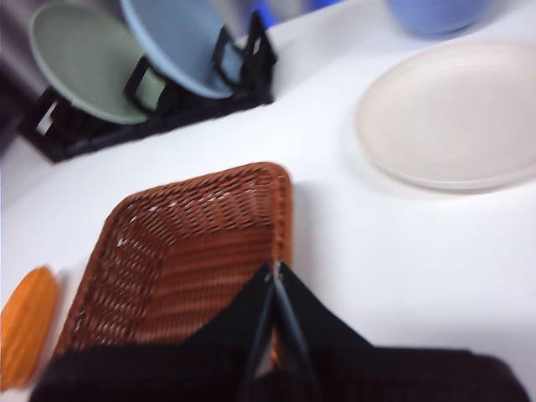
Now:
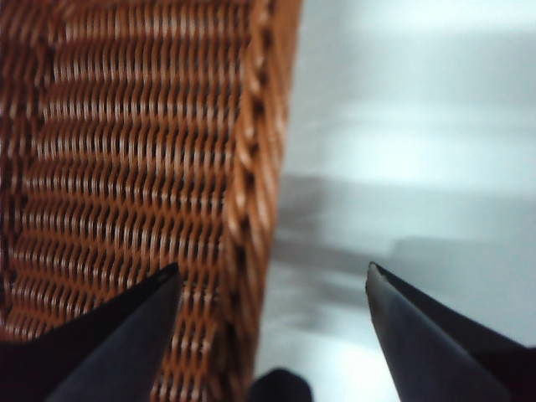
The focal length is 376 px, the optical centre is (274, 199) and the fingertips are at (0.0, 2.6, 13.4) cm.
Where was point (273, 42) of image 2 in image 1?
[283, 247]
